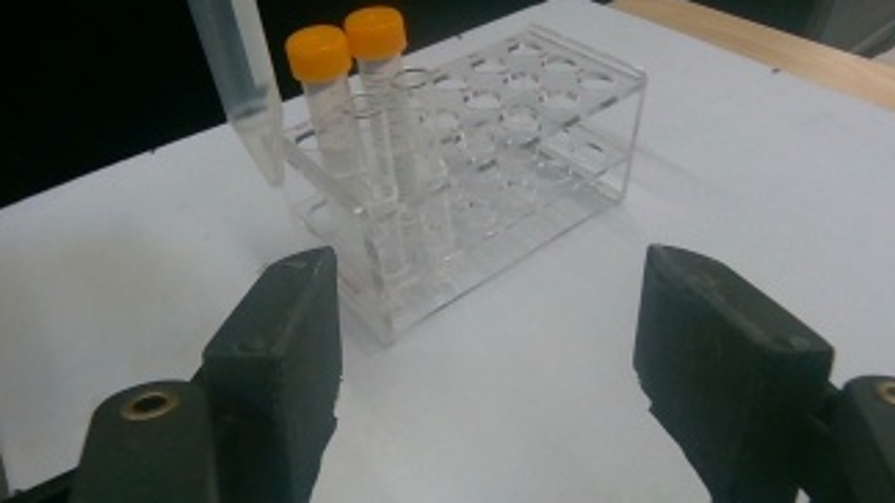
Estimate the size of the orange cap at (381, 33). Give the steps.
Physical span ≈ 2.0 cm
Opposite edges: (346, 33), (404, 33)
Span in pixels = 404 − 346 = 58 px
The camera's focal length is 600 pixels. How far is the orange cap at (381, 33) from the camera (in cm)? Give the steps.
Distance = focal length × physical span ÷ span in pixels = 600 × 2.0 ÷ 58 = 20.7 cm
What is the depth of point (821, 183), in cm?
32.1
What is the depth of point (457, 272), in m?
0.283
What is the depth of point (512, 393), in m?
0.242
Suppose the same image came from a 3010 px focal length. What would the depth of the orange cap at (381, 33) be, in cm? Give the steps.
Distance = focal length × physical span ÷ span in pixels = 3010 × 2.0 ÷ 58 = 103.8 cm
